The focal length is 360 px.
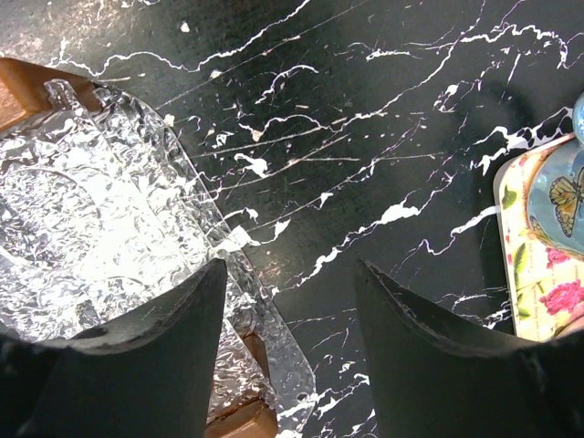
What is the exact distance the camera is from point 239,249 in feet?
0.751

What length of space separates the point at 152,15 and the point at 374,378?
19.8 centimetres

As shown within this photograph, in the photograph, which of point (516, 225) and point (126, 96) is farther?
point (516, 225)

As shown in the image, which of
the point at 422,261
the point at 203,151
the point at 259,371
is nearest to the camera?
the point at 259,371

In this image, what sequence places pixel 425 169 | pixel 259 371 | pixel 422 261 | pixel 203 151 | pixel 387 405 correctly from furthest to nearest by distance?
pixel 422 261 → pixel 425 169 → pixel 203 151 → pixel 259 371 → pixel 387 405

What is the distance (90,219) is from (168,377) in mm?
159

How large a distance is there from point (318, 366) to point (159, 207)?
16.3 centimetres

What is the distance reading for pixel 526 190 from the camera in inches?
9.94

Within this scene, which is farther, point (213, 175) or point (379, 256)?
point (379, 256)

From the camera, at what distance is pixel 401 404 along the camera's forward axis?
86 mm

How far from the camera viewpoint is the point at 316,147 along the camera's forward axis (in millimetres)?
219

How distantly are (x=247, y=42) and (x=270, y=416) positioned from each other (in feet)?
0.653

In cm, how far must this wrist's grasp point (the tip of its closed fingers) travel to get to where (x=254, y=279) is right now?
9.3

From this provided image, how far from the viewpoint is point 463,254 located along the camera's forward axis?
0.263 meters

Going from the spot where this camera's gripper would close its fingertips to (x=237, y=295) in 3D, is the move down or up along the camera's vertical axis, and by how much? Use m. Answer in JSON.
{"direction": "down", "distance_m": 0.029}

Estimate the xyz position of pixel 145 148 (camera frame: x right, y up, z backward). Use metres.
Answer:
(-0.084, 0.042, -0.200)

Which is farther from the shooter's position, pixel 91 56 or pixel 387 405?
pixel 91 56

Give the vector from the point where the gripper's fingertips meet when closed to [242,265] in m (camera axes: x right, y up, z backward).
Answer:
(-0.033, -0.008, -0.083)

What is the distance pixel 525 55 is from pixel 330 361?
0.249 m

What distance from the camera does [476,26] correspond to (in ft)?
0.708

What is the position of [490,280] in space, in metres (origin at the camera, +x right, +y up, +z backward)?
(0.151, -0.045, -0.276)

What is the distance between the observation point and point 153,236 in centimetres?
21.6

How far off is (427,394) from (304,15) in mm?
197

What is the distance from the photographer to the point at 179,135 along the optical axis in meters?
0.203

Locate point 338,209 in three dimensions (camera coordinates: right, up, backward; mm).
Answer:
(28, 9, -234)

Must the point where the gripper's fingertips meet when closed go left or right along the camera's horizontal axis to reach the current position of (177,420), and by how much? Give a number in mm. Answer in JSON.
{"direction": "left", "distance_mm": 27}

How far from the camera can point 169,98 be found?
0.642ft
